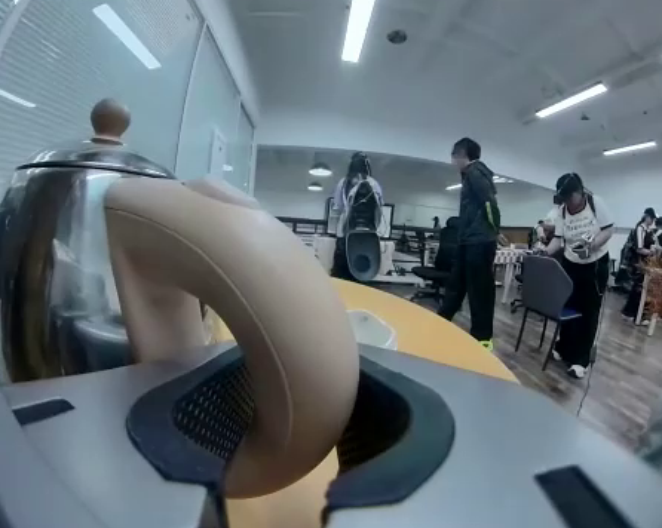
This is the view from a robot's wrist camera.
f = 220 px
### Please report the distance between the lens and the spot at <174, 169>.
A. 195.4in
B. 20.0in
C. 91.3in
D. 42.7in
D.

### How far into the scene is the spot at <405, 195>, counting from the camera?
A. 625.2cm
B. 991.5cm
A.

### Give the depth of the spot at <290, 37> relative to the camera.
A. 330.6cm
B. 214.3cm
B.

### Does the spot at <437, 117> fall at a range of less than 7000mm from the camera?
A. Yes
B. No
A.

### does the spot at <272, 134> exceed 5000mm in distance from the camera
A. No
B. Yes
A.

